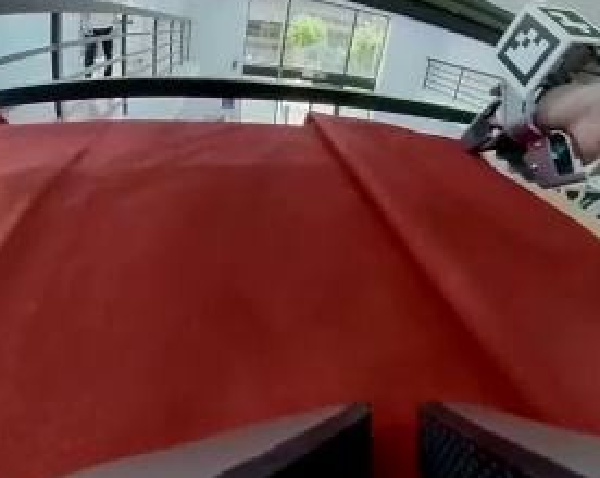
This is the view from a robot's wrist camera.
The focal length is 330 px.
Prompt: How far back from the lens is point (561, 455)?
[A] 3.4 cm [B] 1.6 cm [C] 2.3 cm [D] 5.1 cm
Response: D

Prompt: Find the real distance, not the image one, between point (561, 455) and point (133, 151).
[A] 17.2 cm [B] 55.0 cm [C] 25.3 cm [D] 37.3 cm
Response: D

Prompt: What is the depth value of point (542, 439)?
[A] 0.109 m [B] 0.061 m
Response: B

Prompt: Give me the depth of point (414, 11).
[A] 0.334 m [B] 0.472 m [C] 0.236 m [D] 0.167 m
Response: B

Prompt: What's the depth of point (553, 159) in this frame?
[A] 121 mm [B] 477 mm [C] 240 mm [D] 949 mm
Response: C

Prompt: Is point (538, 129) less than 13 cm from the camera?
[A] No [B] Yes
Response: A

